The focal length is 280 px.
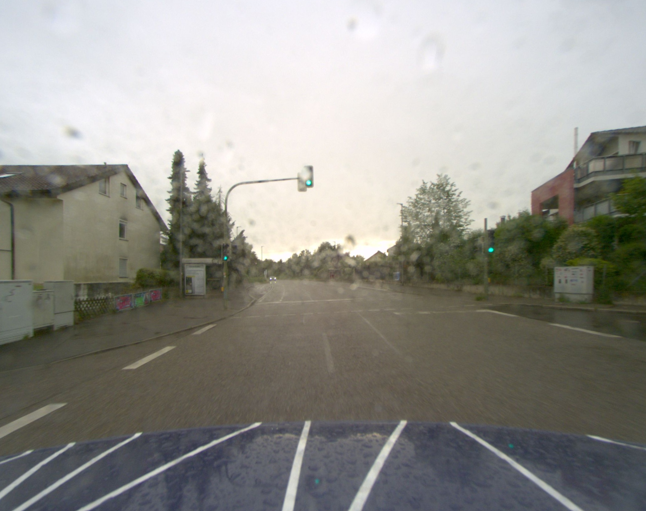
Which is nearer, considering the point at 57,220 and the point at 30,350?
the point at 30,350

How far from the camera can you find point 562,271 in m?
12.3

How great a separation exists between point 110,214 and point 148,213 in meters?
4.44

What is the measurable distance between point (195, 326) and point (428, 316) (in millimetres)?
8172

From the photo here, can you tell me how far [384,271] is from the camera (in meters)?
38.0

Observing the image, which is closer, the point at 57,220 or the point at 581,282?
the point at 581,282

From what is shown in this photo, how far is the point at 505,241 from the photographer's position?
55.7 ft

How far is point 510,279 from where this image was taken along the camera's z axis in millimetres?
15843

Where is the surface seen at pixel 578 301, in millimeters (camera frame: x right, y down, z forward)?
(10139, 1872, 11711)

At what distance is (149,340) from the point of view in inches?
294

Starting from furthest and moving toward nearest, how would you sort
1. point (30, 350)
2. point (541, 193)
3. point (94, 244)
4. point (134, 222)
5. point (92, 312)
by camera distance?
point (541, 193) > point (134, 222) > point (94, 244) > point (92, 312) > point (30, 350)

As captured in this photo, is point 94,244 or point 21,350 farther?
point 94,244

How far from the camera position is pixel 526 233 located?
15.5 metres

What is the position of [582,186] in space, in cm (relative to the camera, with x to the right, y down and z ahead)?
(1719, -446, 2024)

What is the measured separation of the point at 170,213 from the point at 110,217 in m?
10.0

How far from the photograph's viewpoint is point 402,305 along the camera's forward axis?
43.6ft

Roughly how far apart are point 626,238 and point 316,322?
46.1 ft

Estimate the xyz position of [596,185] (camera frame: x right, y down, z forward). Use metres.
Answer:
(17.91, -4.48, 20.06)

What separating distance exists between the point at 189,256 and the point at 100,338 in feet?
53.2

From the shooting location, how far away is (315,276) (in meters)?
74.4

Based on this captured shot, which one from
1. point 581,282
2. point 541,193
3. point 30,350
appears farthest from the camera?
point 541,193

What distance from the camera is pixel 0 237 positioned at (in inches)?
548

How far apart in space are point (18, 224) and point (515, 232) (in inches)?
1046
